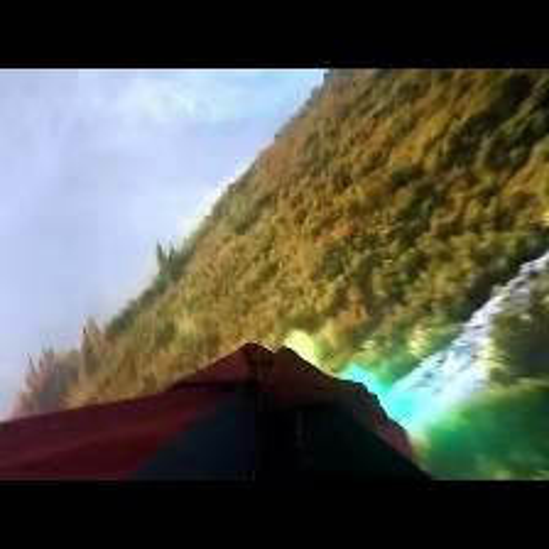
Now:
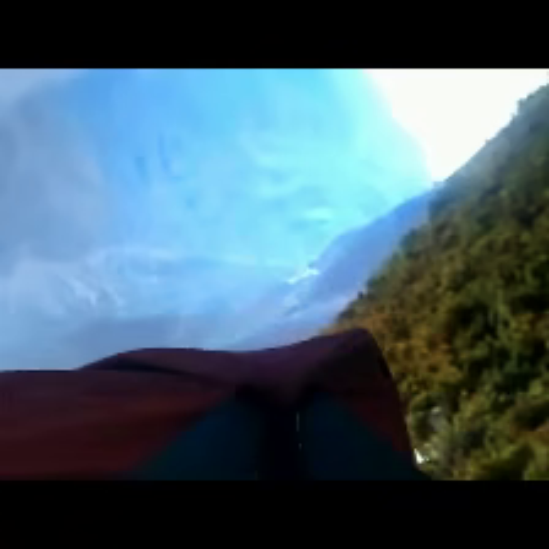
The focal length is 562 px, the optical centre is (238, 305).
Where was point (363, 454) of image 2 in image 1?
on the gripper
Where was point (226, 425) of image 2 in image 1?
on the gripper
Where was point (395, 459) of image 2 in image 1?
on the gripper
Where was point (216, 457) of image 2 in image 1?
on the gripper
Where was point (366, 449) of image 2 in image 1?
on the gripper
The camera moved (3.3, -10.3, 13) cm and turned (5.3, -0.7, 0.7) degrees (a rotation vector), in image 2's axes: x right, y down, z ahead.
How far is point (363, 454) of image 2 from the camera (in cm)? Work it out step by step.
In image 1: it moves with the camera, so can't triangulate
Estimated depth ~ 10.9 cm
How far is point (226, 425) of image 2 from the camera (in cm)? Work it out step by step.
In image 1: it moves with the camera, so can't triangulate
Estimated depth ~ 12.3 cm
